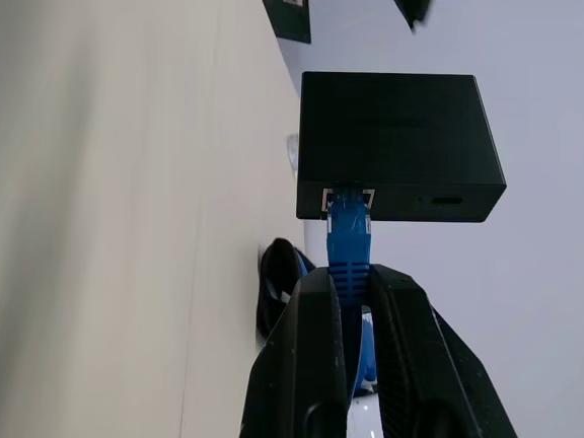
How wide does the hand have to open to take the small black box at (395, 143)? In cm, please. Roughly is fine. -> 5 centimetres
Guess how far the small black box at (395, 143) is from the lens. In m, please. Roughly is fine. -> 0.11 metres
